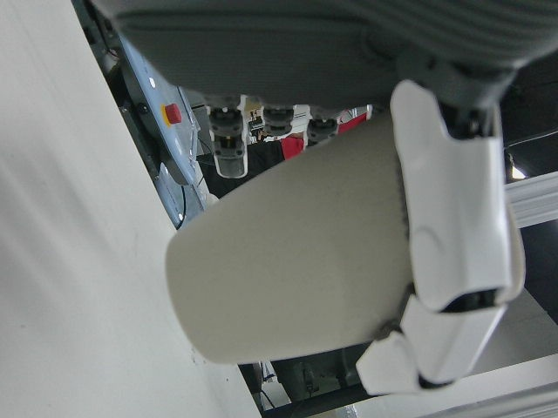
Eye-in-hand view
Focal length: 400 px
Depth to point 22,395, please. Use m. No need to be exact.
around 0.21m
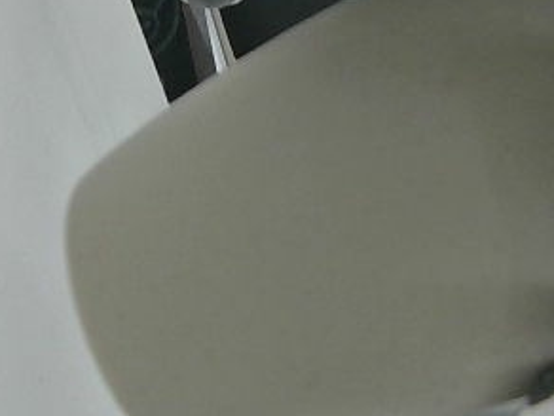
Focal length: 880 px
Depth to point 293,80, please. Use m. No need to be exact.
around 0.12m
